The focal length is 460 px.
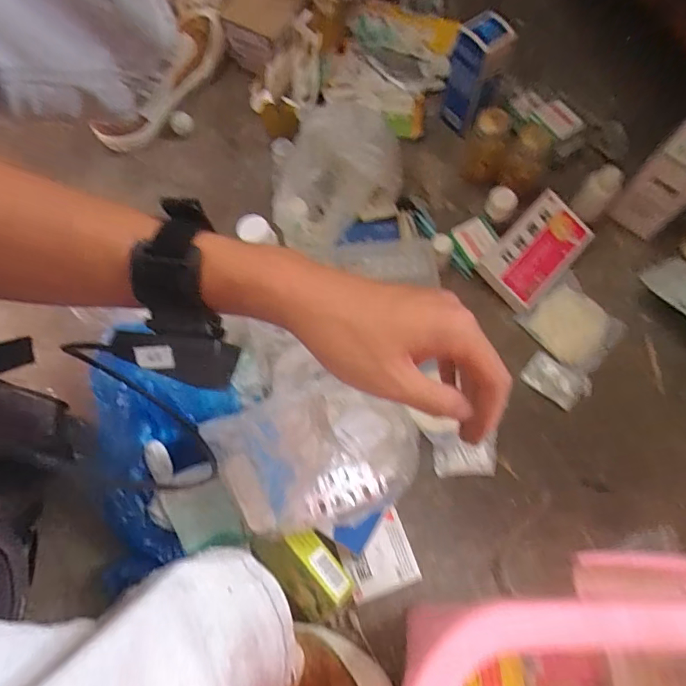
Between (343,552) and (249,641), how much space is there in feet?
0.508

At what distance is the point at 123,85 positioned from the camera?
0.530 meters

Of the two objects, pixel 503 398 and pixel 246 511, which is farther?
pixel 246 511

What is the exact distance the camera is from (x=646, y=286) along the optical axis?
0.549 meters

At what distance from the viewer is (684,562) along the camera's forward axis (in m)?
0.285

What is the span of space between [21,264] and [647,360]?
24.04 inches

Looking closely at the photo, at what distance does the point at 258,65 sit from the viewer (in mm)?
694

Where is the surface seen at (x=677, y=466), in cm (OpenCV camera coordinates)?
(36.4, 13.4, 49.6)

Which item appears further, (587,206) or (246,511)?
(587,206)

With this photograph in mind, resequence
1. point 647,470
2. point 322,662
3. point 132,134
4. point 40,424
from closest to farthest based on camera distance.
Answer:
point 322,662 < point 40,424 < point 647,470 < point 132,134

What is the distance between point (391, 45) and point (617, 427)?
620 millimetres

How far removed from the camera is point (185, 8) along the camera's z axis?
2.461 ft

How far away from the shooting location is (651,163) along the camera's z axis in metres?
0.506

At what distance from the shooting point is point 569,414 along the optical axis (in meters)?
0.517

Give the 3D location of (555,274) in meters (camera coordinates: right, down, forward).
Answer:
(0.260, -0.084, 0.559)

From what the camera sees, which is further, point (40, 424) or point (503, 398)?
point (40, 424)

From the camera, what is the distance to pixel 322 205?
0.549m

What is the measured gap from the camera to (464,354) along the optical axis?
243 mm

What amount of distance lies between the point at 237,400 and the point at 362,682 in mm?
278

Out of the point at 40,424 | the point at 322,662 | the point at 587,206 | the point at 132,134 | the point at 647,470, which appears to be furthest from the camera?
the point at 132,134

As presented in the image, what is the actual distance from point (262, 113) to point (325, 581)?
58.3 cm

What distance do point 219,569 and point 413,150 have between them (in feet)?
1.851

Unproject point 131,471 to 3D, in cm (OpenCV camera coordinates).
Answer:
(-21.9, 13.2, 47.1)
